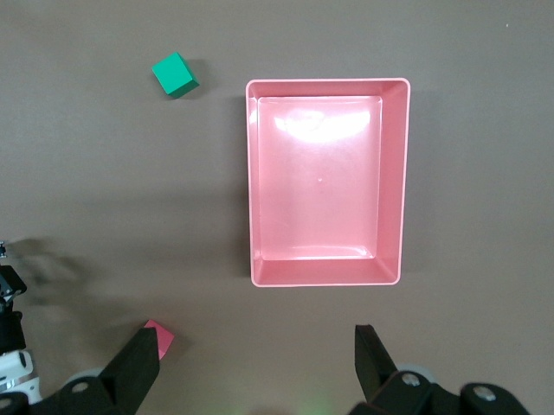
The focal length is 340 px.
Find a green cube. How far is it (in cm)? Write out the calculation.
Pixel: (171, 71)
Edges: (161, 84), (188, 67)
Size in pixels = √((188 − 161)² + (84 − 67)²) = 32 px
Actual size ≈ 5.1 cm
Distance = focal length × actual size ÷ size in pixels = 340 × 5.1 ÷ 32 = 54.2 cm
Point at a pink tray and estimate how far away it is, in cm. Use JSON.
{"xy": [327, 138], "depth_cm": 59.4}
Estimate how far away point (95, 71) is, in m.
0.572
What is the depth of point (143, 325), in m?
0.666
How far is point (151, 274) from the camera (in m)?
0.645
